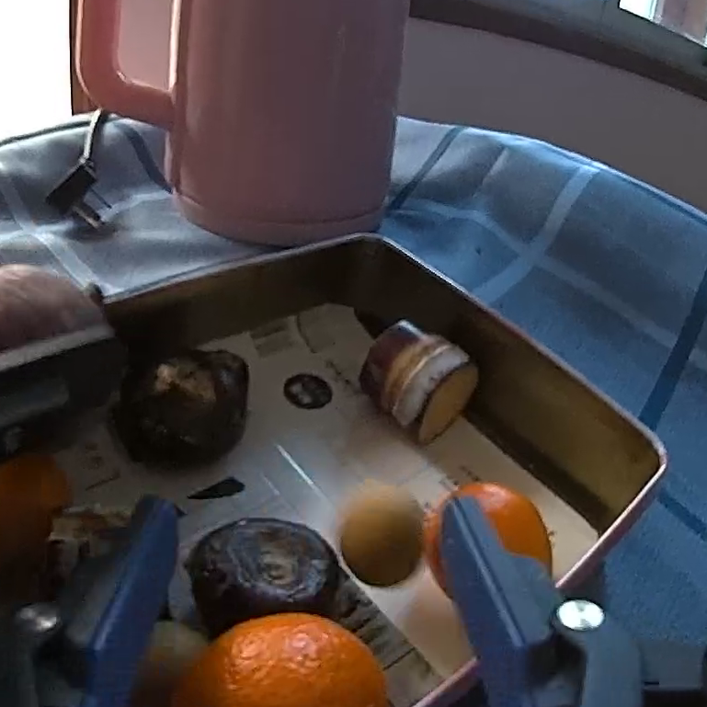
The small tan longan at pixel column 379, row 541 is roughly 22 mm across.
